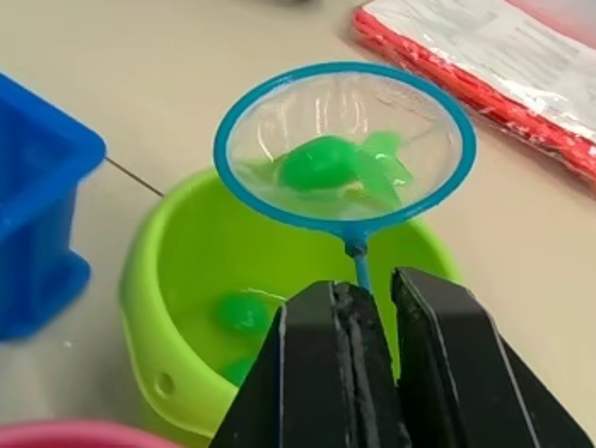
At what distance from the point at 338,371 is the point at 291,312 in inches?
0.47

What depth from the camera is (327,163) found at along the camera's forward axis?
0.639 feet

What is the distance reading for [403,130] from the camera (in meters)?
0.203

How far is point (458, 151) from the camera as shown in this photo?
0.649 ft

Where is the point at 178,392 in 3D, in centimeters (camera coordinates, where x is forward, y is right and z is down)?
(19.6, -3.5, 5.0)

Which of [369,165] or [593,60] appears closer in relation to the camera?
[369,165]

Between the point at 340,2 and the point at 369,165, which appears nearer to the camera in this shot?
the point at 369,165

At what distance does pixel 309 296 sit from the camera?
0.264 feet

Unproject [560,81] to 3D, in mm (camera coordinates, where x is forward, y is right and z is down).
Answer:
(493, 196, -106)

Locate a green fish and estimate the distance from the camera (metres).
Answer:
[338,165], 0.196 metres

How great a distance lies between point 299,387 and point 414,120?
0.155m

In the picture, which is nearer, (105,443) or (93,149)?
(105,443)

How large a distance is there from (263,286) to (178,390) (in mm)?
83

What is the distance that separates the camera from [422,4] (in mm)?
513

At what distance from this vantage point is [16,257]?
21.6 centimetres

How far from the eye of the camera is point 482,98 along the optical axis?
1.570 feet

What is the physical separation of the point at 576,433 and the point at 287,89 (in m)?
0.159

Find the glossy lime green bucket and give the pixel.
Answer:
(185, 329)

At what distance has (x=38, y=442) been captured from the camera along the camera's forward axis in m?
0.154
